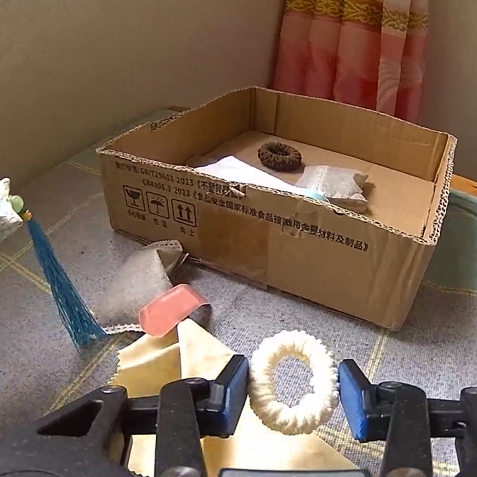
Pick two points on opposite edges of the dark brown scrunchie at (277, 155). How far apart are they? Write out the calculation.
Real span ≈ 4.3 cm
Edges: (258, 156), (301, 156)
Span in pixels = 301 - 258 = 43 px
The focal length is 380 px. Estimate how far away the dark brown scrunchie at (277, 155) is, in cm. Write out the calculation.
Distance = focal length × real span / span in pixels = 380 × 4.3 / 43 = 38.0 cm
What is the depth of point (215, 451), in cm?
17.5
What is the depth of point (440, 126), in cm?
110.0
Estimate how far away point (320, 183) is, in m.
0.323
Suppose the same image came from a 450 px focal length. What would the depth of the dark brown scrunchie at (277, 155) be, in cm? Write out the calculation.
Distance = focal length × real span / span in pixels = 450 × 4.3 / 43 = 45.0 cm
